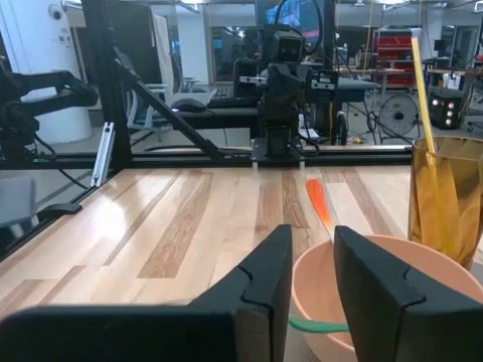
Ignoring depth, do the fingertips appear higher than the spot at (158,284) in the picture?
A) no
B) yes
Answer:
B) yes
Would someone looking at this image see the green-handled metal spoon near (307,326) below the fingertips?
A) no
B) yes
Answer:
B) yes
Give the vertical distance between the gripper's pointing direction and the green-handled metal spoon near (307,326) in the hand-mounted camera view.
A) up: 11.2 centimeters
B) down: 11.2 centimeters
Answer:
B) down: 11.2 centimeters
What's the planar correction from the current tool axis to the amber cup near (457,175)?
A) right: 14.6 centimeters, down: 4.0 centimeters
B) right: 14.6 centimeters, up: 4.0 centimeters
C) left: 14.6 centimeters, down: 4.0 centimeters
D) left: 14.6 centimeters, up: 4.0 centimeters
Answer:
A) right: 14.6 centimeters, down: 4.0 centimeters
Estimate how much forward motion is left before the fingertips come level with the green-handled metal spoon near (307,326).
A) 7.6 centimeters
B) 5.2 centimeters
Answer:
A) 7.6 centimeters
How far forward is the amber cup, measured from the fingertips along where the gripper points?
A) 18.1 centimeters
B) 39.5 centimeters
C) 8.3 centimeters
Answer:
A) 18.1 centimeters
